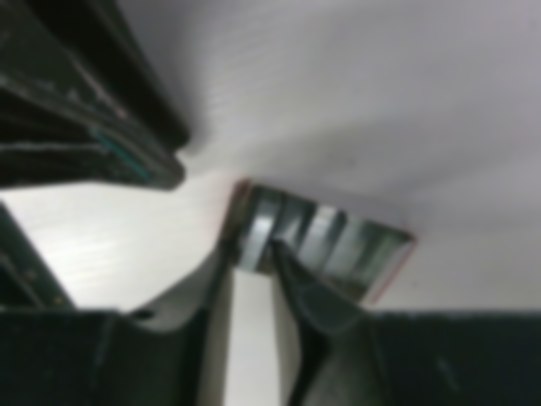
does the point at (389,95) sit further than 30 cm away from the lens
no
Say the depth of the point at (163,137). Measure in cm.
12.3 cm
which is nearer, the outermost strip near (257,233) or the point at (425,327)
the point at (425,327)
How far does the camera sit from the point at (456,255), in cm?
15.9 cm
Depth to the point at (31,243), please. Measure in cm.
16.9 cm
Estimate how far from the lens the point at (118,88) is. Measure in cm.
10.2 cm
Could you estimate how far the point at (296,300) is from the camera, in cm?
8.3 cm
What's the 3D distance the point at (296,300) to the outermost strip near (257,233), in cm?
6.5 cm
